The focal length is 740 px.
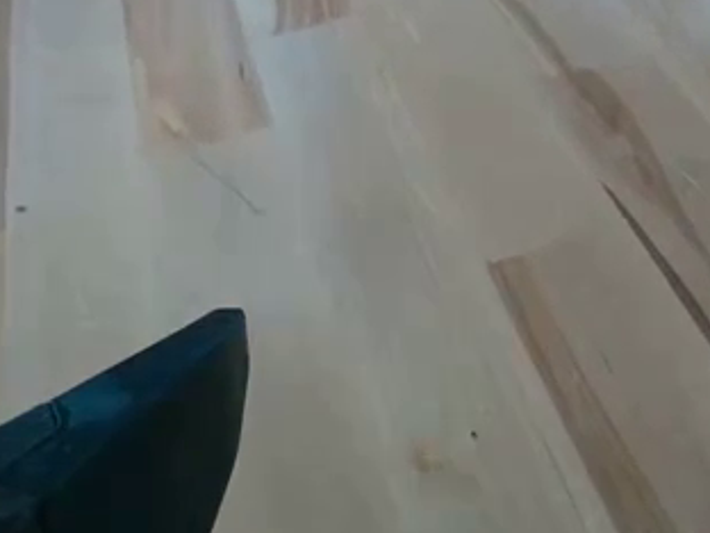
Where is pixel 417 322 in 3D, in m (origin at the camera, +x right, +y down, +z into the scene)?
(0.017, 0.015, 0.197)

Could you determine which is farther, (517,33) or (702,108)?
(517,33)

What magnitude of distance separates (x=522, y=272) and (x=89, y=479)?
15.0 centimetres

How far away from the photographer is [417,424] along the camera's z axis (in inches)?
7.10

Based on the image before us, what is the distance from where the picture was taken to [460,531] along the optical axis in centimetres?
16.4

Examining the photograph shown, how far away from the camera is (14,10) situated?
1.022ft

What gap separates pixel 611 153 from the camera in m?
0.221

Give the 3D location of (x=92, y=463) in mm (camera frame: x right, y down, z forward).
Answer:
(-23, 17, 69)

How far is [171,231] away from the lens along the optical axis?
0.228m

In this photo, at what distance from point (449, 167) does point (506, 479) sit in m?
0.099

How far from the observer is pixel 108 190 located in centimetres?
24.3

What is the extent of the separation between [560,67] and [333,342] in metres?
0.128

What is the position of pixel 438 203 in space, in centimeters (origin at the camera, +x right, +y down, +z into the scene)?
(2.5, -1.9, 21.9)

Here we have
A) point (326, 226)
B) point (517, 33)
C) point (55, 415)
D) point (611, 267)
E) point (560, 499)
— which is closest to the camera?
point (55, 415)

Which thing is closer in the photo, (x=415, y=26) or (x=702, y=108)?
(x=702, y=108)

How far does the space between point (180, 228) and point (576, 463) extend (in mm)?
132

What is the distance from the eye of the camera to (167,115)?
0.853ft

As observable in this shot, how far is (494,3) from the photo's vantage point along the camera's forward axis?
0.897 ft

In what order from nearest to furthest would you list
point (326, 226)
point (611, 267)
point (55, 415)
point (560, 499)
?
point (55, 415) → point (560, 499) → point (611, 267) → point (326, 226)

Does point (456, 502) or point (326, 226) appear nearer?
point (456, 502)

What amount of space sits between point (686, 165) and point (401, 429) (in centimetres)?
11.8

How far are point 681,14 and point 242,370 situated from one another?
0.228m

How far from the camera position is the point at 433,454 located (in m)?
0.175
